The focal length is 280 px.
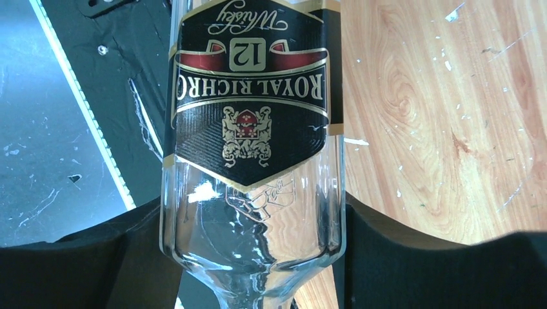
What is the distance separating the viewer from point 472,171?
0.259m

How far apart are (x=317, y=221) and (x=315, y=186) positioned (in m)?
0.011

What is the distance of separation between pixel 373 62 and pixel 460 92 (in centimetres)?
8.3

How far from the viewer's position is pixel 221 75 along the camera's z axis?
8.9 cm

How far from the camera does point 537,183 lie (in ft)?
0.835

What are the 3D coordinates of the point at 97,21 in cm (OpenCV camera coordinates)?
(-16.9, -12.8, 26.8)

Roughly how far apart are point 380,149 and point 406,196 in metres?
0.053

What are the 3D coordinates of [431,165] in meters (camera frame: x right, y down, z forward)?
(0.153, 0.012, 0.262)

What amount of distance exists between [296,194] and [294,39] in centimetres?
5.0

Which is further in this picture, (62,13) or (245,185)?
(62,13)

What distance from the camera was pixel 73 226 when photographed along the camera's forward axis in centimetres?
31.2

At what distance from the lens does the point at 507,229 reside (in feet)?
0.869

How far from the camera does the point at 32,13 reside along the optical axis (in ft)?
0.903

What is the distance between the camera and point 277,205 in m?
0.086

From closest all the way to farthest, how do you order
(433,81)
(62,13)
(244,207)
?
(244,207), (433,81), (62,13)

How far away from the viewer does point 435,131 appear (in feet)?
0.841

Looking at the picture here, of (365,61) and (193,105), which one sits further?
(365,61)
